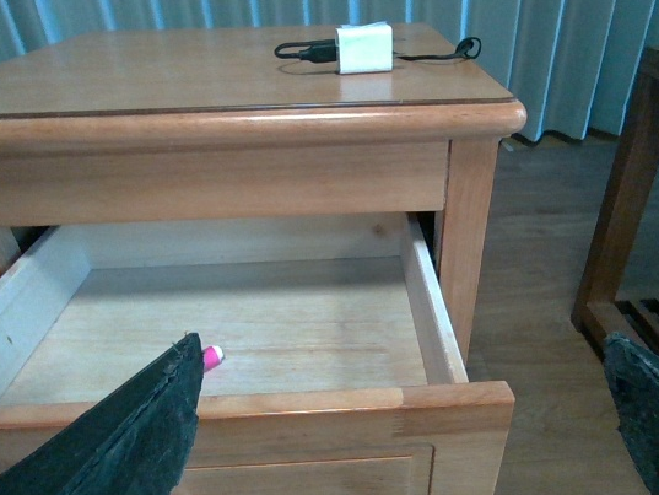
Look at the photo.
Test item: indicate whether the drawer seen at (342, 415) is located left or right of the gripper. My answer: left.
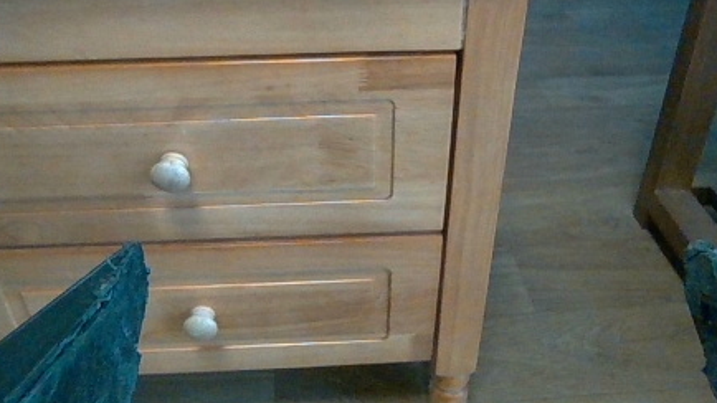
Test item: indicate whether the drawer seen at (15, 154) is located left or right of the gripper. My answer: left.
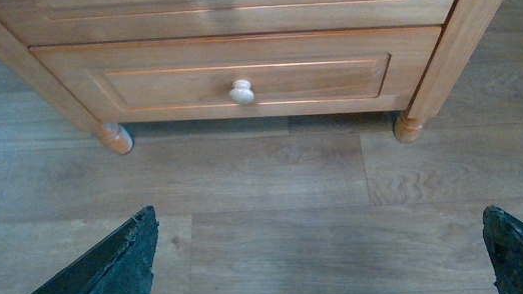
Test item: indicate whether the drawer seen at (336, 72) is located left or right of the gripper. My answer: right.
